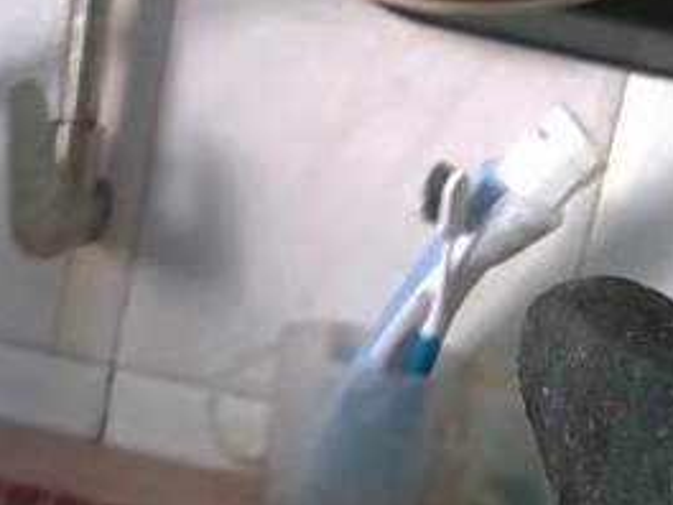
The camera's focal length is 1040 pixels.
How far back from the lens is the toothbrush cup at (363, 419)? In metres, please.
Answer:
0.406m.
What's the camera depth reading for pixel (317, 274)? In metres, please.
Answer:
0.463m.
Depth estimate for pixel (19, 200), please. In metres, please.
Answer:
0.384m.
